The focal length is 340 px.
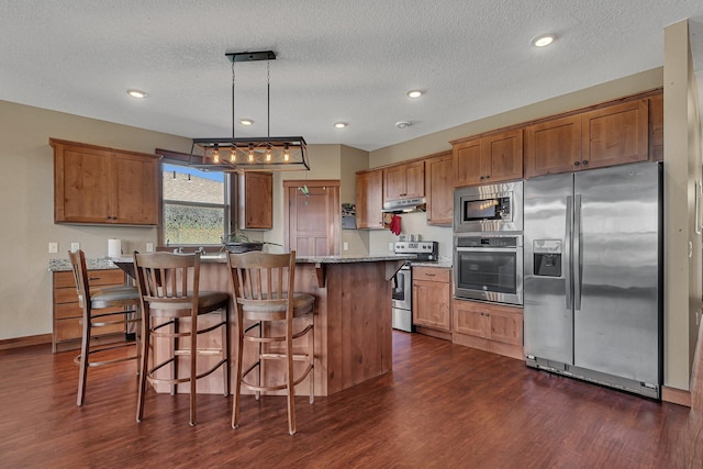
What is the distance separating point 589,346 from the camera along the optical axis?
9.25 ft

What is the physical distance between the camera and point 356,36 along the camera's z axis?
8.64ft

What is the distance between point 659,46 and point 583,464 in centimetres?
314

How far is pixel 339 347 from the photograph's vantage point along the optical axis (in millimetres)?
2697

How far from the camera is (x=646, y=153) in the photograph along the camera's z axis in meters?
2.75

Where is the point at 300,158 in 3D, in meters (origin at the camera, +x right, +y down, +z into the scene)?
(-0.50, -0.74, 3.31)

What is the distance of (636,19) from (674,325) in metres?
2.23

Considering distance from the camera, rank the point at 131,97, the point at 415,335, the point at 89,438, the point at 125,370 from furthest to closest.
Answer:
the point at 415,335, the point at 131,97, the point at 125,370, the point at 89,438

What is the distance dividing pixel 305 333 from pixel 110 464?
1268 mm

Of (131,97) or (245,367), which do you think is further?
(131,97)

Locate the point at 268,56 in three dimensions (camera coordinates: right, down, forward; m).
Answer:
(-0.69, -1.49, 2.84)

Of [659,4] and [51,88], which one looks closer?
[659,4]

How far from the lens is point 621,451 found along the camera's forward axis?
6.25ft

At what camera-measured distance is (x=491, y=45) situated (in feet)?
8.98

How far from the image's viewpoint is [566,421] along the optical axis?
88.0 inches

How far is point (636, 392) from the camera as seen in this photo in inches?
103

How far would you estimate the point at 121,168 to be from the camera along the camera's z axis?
168 inches

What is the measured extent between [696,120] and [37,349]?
7.43 m

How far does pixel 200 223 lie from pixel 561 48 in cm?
495

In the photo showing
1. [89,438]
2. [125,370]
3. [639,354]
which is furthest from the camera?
[125,370]

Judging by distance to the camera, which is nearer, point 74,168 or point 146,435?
point 146,435

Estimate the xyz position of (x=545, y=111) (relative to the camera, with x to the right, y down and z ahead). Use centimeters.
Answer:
(217, -138, 380)

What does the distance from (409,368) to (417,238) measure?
2.30 meters
